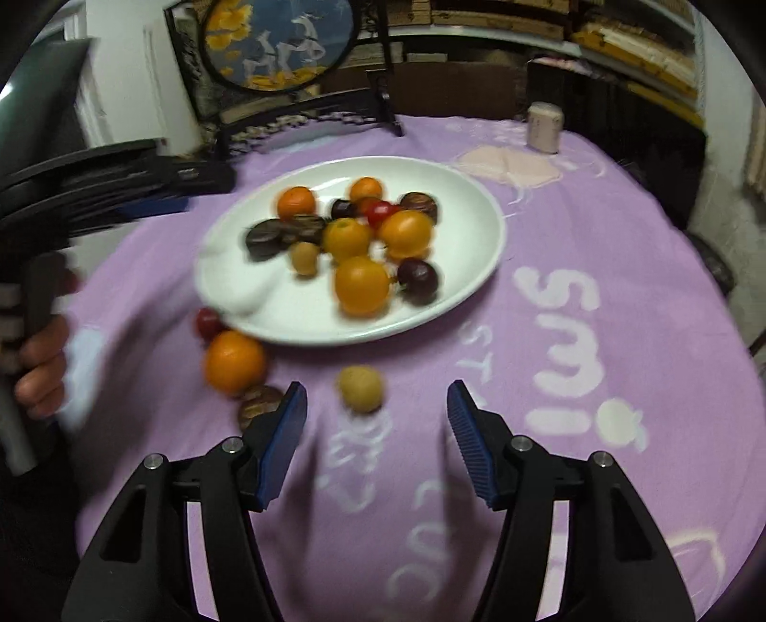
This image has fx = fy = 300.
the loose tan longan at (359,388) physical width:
0.024 meters.
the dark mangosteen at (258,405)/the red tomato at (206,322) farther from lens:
The red tomato.
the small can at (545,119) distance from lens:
0.358 meters.
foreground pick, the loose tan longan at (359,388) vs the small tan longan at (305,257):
The loose tan longan.
